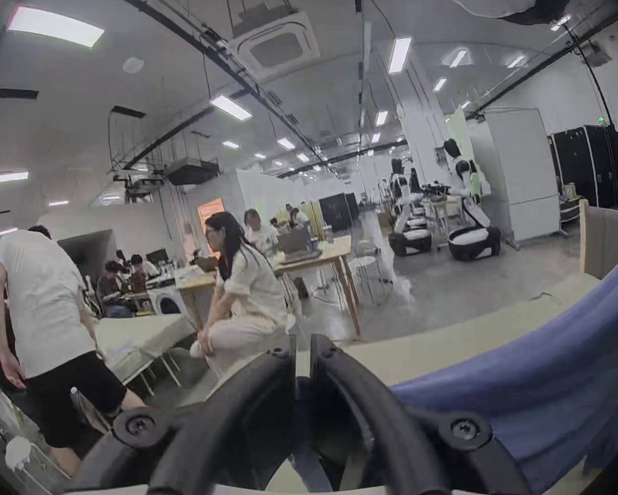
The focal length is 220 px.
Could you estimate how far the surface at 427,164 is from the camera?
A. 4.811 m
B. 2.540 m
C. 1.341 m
A. 4.811 m
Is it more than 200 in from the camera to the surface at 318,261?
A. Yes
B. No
B. No
